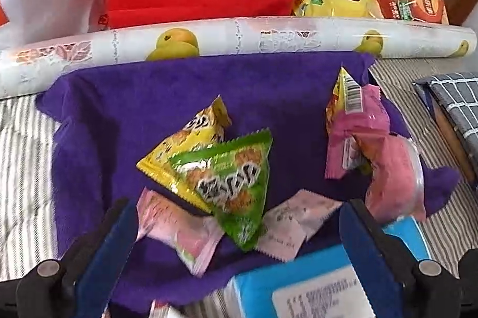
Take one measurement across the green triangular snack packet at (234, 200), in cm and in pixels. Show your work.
Actual size: about 8.0 cm
Opposite edges: (218, 144), (249, 250)
Size in pixels = sqrt((249 - 218)^2 + (250 - 144)^2) = 110 px
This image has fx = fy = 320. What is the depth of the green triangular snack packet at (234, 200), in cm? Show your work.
Depth = focal length * actual size / size in pixels = 320 * 8.0 / 110 = 23.3 cm
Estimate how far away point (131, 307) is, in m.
0.180
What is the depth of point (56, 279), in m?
0.065
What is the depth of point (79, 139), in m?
0.234
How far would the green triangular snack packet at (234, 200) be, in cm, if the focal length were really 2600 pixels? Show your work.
Depth = focal length * actual size / size in pixels = 2600 * 8.0 / 110 = 189.1 cm
